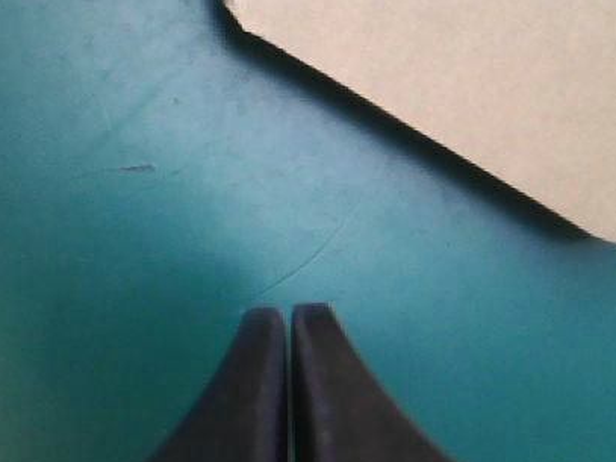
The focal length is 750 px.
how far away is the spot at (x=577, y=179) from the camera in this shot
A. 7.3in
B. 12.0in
A
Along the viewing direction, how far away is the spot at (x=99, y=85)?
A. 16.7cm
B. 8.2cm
A
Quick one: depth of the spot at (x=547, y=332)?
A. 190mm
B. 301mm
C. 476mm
A
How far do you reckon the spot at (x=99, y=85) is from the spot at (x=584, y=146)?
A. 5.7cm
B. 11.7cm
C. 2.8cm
B
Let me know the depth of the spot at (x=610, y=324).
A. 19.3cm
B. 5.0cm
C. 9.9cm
A
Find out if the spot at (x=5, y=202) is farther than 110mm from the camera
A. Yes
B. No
A
